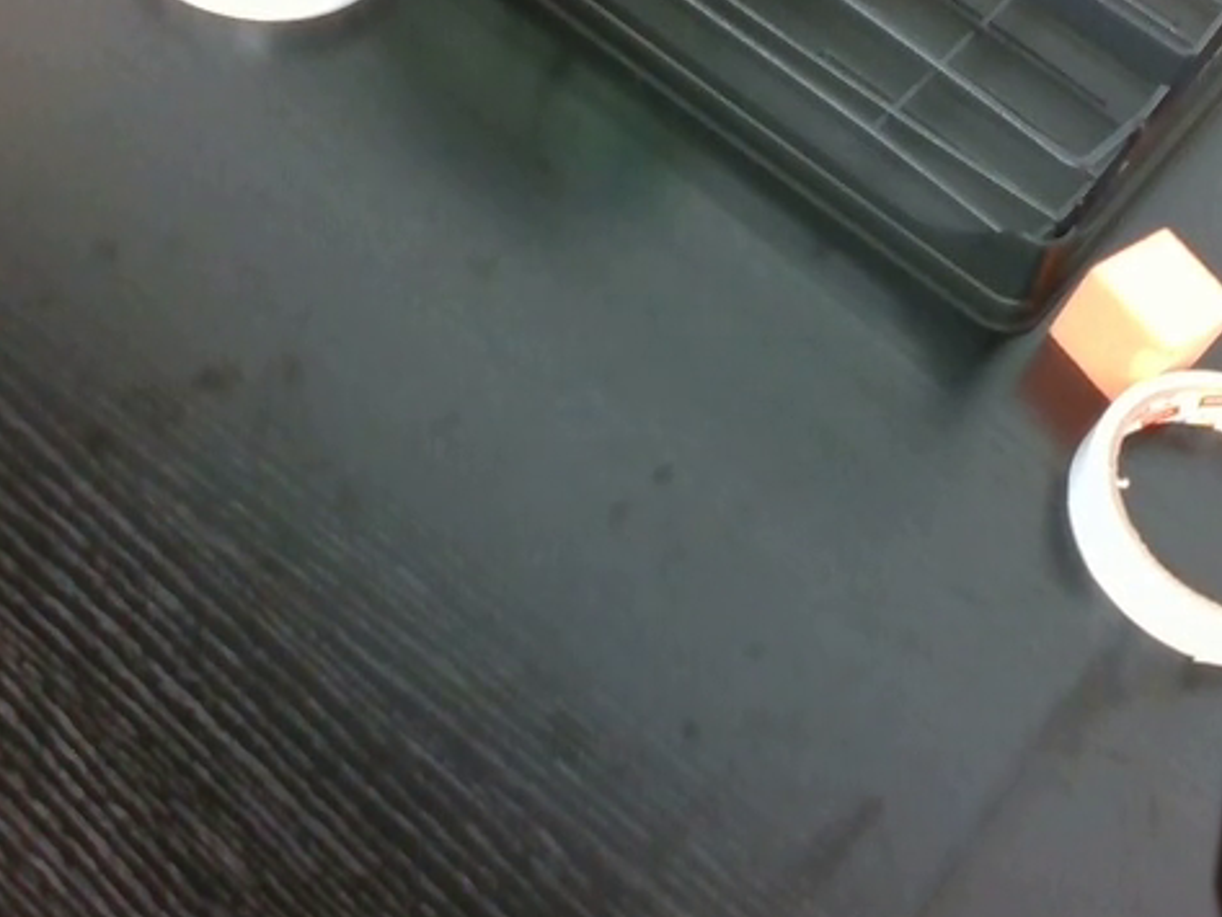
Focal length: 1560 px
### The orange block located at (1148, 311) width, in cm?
It's about 5.0 cm across.

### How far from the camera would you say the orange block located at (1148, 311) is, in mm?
Estimated at 499 mm.

